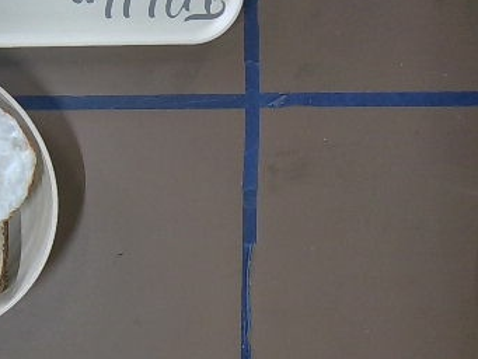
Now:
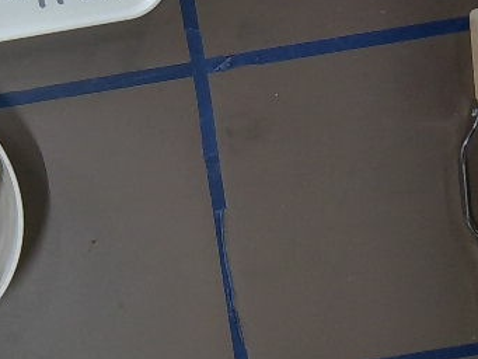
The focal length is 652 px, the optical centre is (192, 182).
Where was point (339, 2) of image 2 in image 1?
[403, 58]
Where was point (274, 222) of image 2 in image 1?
[301, 264]
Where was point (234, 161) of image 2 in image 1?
[272, 198]
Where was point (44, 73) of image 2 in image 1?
[99, 83]
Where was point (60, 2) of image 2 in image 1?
[127, 15]
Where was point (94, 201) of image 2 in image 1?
[128, 215]
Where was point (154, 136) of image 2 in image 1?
[197, 161]
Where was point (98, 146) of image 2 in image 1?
[141, 162]
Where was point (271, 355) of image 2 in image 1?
out of view
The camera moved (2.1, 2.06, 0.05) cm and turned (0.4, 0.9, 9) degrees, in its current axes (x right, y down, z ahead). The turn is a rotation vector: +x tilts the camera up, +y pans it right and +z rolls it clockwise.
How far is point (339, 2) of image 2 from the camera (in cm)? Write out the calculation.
Same point in image 1: (403, 58)
Lens distortion: small
Without the rotation = (403, 58) rotated by (-0.4, -0.9, -9) degrees = (370, 33)
Shift in x = 370 - 339 = 31 px
Pixels from centre = 370 - 192 = 178 px
Depth = (focal length * move right - pixels from centre * move ahead) / shift = (652 * 2.1 - 178 * 0.05) / 31 = (1369.2 - 8.9) / 31 = 1360.3 / 31 = 43.9 cm
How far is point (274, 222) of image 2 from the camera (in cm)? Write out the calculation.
Same point in image 1: (301, 264)
Lens distortion: small
Without the rotation = (301, 264) rotated by (-0.4, -0.9, -9) degrees = (302, 251)
Shift in y = 251 - 222 = 29 px
Pixels from centre = 251 - 182 = 69 px
Depth = (focal length * move down - pixels from centre * move ahead) / shift = (652 * 2.06 - 69 * 0.05) / 29 = (1343.12 - 3.45) / 29 = 1339.67 / 29 = 46.2 cm
